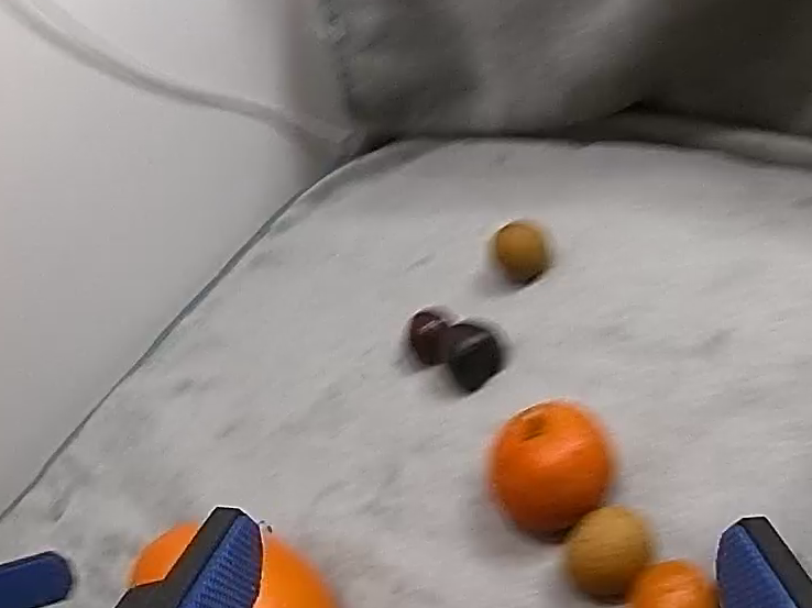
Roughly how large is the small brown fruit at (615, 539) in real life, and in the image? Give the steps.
Physical size ≈ 2.7 cm
Edges: (577, 587), (637, 513)
Apparent size = √((637 - 577)² + (587 - 513)²) = 95 px
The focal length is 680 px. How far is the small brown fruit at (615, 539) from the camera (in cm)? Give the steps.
Depth = focal length · physical size / apparent size = 680 · 2.7 / 95 = 19.3 cm
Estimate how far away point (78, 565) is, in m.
0.27
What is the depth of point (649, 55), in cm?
30.6
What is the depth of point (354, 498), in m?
0.25
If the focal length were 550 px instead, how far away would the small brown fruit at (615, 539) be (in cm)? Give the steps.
Depth = focal length · physical size / apparent size = 550 · 2.7 / 95 = 15.6 cm
